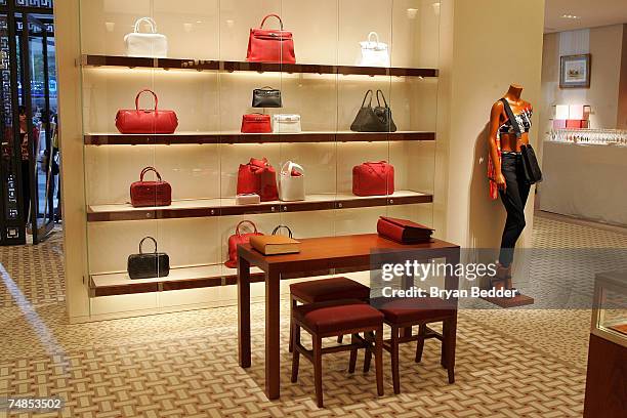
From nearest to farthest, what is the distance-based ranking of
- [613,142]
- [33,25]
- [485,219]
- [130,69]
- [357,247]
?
[357,247]
[130,69]
[485,219]
[33,25]
[613,142]

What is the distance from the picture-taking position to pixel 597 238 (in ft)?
26.3

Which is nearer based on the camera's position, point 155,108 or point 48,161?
point 155,108

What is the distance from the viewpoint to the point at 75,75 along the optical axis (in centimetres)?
459

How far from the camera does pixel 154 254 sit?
191 inches

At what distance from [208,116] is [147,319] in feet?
5.14

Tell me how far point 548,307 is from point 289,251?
8.64ft

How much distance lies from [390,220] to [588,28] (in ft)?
33.5

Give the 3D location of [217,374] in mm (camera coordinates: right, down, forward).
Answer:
(-550, 950, 3883)

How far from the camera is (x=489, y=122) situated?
18.0ft

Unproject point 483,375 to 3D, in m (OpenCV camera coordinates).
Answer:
(0.98, 0.96, 3.90)

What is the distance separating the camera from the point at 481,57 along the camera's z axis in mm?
5414

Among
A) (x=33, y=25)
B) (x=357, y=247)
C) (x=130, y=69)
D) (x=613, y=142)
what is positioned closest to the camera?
(x=357, y=247)

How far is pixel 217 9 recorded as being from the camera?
5020mm

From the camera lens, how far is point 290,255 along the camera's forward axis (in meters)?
3.61

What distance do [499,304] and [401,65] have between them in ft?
6.97

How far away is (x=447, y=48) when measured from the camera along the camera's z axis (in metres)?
5.39

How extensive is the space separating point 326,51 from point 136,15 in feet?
4.97

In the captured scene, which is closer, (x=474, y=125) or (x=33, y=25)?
(x=474, y=125)

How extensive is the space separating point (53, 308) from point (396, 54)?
11.2 feet

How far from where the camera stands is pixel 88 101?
4637 millimetres

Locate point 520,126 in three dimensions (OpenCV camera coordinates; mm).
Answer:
(1592, -633, 5188)

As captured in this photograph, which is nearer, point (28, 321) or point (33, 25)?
point (28, 321)
